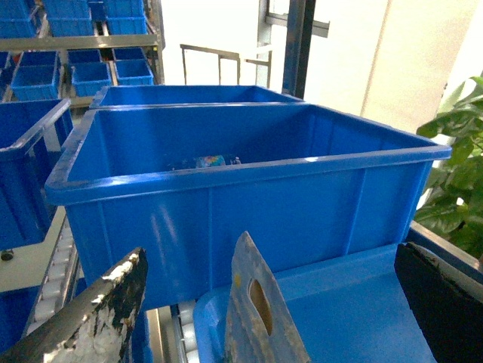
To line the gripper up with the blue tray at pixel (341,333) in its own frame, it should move 0.097 meters to the right and 0.250 meters down.
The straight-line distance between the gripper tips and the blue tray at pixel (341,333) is 0.301 meters.
